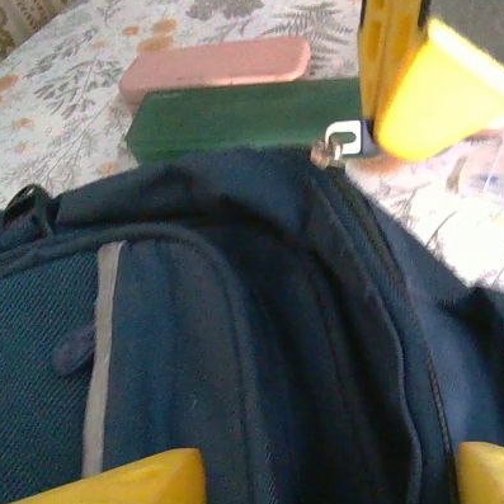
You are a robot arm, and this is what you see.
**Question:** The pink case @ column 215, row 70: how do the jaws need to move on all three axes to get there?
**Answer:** 9.2 centimetres left, 5.8 centimetres up and 38.4 centimetres forward

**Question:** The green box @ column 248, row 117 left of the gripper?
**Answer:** yes

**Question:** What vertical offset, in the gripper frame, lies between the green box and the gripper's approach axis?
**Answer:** 2.6 centimetres up

